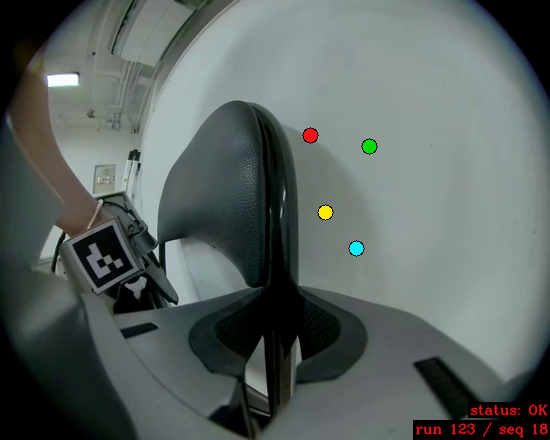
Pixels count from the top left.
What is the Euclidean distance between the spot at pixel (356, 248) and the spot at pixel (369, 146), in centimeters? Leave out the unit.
11.3
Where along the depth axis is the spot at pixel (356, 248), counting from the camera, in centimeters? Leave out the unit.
13.1
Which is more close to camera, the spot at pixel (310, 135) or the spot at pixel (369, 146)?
spot at pixel (369, 146)
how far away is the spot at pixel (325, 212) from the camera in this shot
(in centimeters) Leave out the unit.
14.3
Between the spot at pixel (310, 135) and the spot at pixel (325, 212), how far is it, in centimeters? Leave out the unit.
9.6
